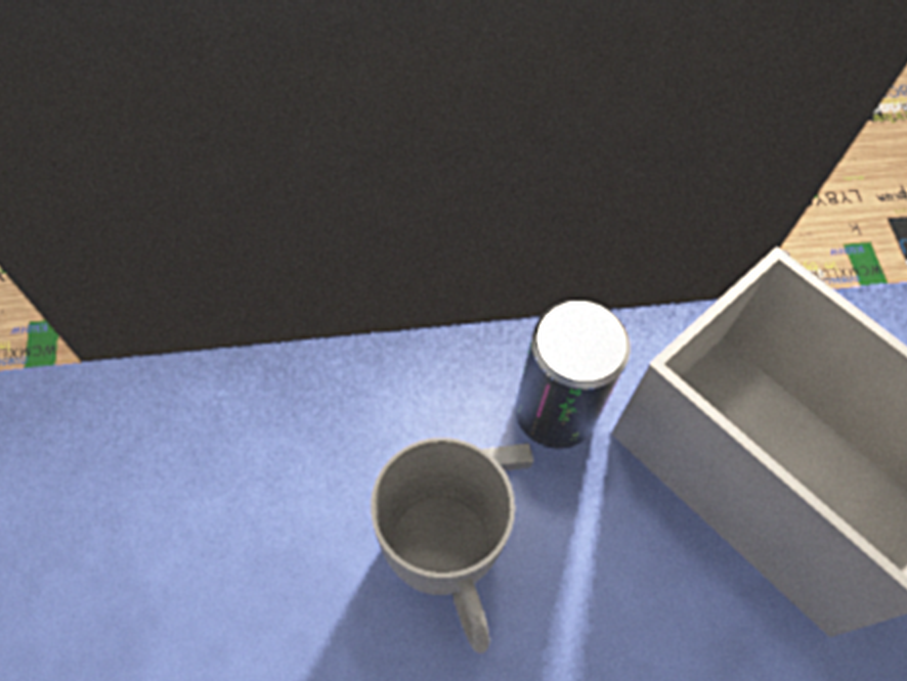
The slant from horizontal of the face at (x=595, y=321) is 1°.
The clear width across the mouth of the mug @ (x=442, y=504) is 8.5 centimeters.
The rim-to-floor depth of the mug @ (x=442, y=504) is 10.1 centimeters.
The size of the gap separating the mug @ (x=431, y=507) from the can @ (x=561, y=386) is 6.4 centimeters.
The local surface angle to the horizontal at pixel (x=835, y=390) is 90°.
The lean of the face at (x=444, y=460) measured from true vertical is 3°.
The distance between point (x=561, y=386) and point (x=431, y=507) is 14.7 centimeters.
